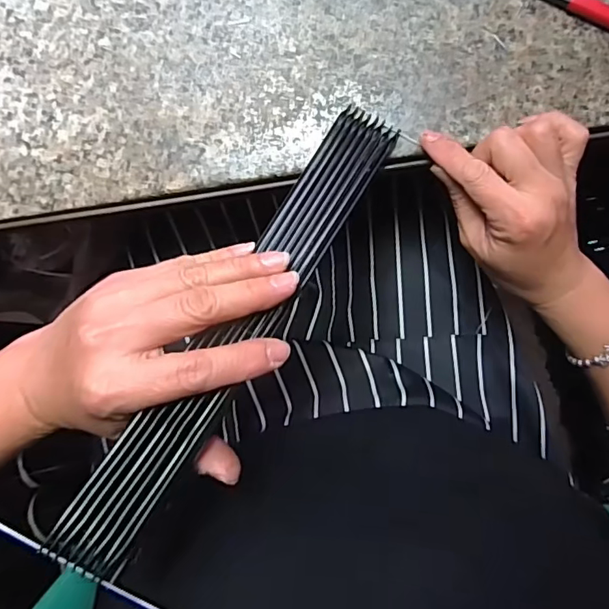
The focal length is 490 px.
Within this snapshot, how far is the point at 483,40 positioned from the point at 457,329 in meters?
0.246

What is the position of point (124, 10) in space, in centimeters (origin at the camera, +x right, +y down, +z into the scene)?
(-11.1, -18.3, 29.2)

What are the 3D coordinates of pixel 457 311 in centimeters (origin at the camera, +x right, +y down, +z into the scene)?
(13.7, 0.5, 43.4)

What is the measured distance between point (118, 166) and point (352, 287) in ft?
0.760

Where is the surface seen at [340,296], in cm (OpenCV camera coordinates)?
(3.6, -1.1, 47.1)

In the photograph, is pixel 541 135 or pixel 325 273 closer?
pixel 541 135

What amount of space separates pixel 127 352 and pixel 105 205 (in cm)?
11.7

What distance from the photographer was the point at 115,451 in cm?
23.3

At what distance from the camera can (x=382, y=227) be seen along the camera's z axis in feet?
1.453

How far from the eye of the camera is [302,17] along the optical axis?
11.12 inches

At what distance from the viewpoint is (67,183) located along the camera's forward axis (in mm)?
308

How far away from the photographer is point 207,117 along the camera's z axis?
296 mm

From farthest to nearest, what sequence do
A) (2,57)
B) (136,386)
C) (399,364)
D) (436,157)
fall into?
(399,364)
(2,57)
(436,157)
(136,386)

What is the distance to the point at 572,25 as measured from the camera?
26.7 centimetres

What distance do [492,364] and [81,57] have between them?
388 millimetres

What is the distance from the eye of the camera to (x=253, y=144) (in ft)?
0.970

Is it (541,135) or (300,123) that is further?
(300,123)

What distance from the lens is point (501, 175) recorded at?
262mm

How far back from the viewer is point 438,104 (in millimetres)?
282

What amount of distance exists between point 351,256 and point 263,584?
0.841 ft

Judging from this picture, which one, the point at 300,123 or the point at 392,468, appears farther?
the point at 392,468

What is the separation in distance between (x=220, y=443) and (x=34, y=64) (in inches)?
9.81

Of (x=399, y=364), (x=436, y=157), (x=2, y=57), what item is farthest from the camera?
(x=399, y=364)
